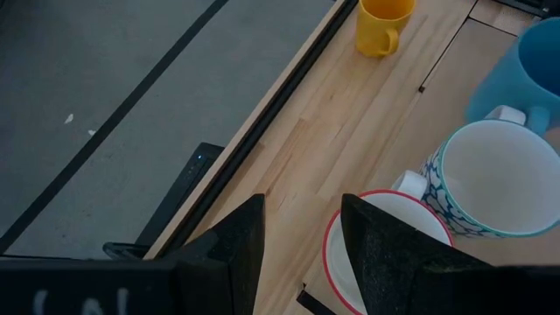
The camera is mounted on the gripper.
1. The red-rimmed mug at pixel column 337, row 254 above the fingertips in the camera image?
No.
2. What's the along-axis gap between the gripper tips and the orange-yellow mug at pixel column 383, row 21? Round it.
The orange-yellow mug at pixel column 383, row 21 is 38 centimeters ahead.
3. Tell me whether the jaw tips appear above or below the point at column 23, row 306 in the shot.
The jaw tips appear above the point at column 23, row 306 in the shot.
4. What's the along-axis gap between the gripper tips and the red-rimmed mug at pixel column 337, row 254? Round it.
The red-rimmed mug at pixel column 337, row 254 is 6 centimeters ahead.
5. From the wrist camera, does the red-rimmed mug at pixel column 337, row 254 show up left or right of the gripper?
My answer: right.
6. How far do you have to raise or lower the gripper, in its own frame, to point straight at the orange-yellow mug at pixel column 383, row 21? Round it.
It's 11 centimeters up in the gripper's frame.
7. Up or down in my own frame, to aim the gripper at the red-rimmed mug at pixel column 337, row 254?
It's down.
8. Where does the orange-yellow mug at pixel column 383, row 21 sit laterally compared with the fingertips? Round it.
Looks like 14 centimeters right.
